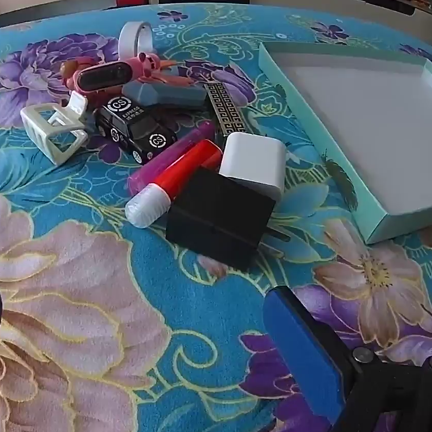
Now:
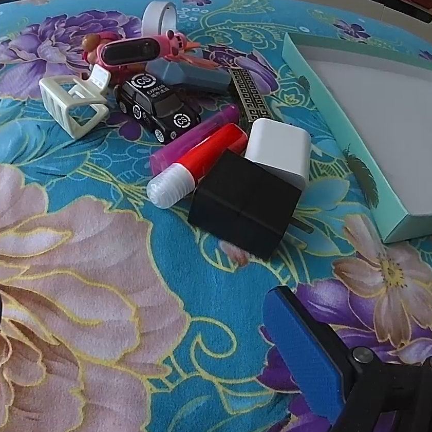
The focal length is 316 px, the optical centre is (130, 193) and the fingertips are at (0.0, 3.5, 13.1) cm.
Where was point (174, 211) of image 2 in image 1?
[153, 230]
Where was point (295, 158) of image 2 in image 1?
[269, 170]
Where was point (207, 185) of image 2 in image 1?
[180, 203]
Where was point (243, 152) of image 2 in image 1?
[217, 167]
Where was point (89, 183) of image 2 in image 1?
[71, 208]
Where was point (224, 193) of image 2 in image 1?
[198, 210]
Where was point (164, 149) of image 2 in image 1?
[141, 170]
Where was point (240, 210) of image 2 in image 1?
[214, 225]
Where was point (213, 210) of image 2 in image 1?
[189, 227]
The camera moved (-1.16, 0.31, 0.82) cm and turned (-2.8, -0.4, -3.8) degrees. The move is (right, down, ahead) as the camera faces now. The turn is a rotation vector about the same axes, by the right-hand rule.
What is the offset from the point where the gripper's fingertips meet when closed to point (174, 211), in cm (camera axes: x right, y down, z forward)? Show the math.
In image 1: (153, 230)
Lens distortion: small
Corrected for the turn = (153, 230) rotated by (2.8, 0.4, 3.8) degrees = (153, 216)
Shift in x = 153 − 174 = -21 px
Pixels from centre = 153 − 130 = 23 px
Depth = (focal length × move right − pixels from centre × move ahead) / shift = (316 × (-1.16) − 23 × 0.82) / (-21) = (-366.56 − 18.86) / (-21) = -385.42 / (-21) = 18.4 cm
Right of the camera = (x − centre x) × depth / focal length = (174 − 130) × 18.4 / 316 = 2.6 cm
Down from the camera = (y − centre y) × depth / focal length = (211 − 193) × 18.4 / 316 = 1.0 cm
Offset = (right, down, depth) − fingertips = (2.6, 1.0, 18.4) − (0.0, 3.5, 13.1) = (2.6, -2.5, 5.3) cm
Between the fingers? no
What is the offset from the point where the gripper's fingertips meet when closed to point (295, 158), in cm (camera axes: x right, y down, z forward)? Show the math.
In image 1: (269, 170)
Lens distortion: too large to triangulate
Estimated depth ≈ 16.9 cm
Right of the camera ≈ 9.8 cm
Down from the camera ≈ -2.1 cm
Offset = (right, down, depth) − fingertips = (9.8, -2.1, 16.9) − (0.0, 3.5, 13.1) = (9.8, -5.6, 3.8) cm
Between the fingers? no
